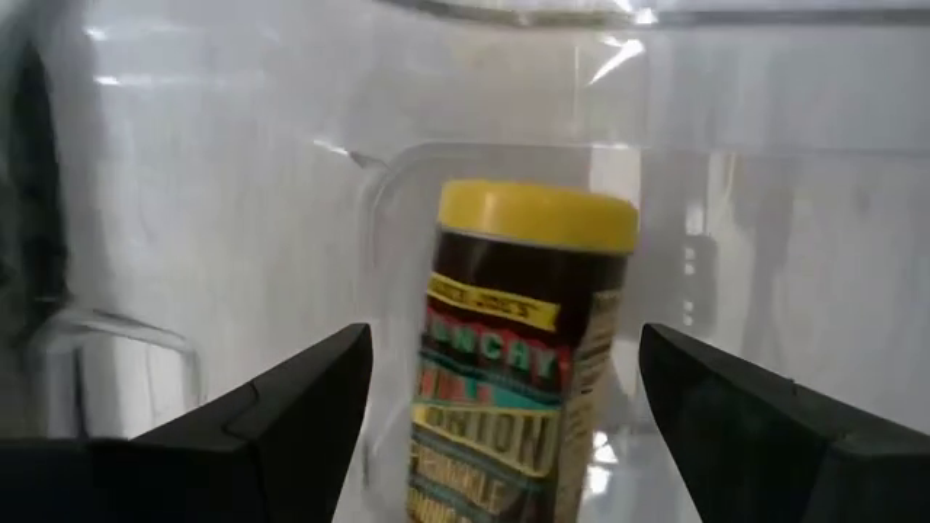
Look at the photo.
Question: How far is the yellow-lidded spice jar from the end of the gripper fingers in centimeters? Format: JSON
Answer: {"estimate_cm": 1.4}

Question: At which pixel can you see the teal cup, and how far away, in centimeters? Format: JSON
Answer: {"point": null, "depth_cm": null}

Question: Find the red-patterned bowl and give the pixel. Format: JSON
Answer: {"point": null}

